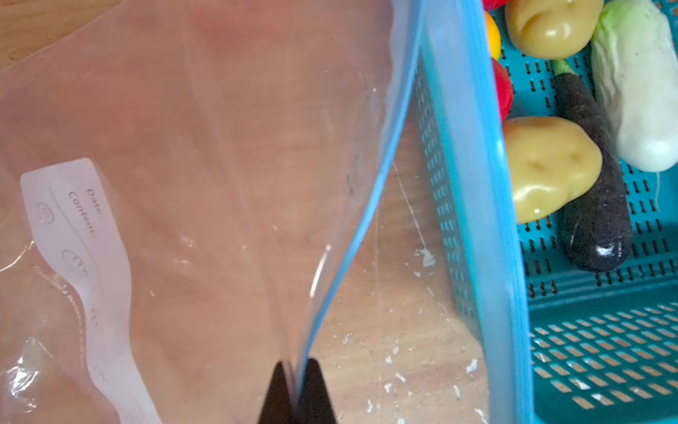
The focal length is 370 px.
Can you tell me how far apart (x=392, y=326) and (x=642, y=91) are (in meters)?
0.247

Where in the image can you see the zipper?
(499,308)

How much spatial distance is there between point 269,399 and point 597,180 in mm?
293

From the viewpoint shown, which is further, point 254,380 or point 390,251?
point 390,251

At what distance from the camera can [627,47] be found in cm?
29.8

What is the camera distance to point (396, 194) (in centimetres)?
30.3

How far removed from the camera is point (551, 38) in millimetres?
290

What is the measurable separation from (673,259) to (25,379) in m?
0.496

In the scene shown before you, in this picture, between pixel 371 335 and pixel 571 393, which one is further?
pixel 371 335

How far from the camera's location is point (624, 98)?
303 mm

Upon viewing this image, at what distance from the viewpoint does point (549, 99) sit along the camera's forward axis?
332 mm

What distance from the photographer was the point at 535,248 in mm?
314

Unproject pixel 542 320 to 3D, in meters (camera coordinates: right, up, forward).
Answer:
(0.145, -0.071, 0.299)

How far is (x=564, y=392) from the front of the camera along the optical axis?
0.224 m

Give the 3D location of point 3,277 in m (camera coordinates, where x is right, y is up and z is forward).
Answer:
(-0.248, -0.045, 0.248)

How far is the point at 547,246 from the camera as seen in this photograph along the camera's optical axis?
0.316 metres

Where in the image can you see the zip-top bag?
(158, 137)

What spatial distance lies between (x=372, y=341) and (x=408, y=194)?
109mm
